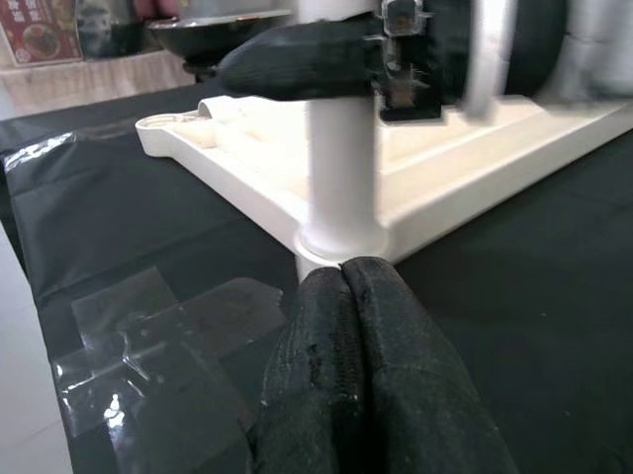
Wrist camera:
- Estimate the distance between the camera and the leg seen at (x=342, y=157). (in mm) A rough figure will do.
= 178
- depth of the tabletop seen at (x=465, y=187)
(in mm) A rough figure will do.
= 260
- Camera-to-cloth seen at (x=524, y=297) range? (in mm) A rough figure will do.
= 228
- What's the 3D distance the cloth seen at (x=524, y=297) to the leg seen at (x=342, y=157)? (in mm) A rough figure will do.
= 135
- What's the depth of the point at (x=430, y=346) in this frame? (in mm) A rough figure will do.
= 63
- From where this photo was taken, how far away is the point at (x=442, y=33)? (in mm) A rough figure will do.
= 136
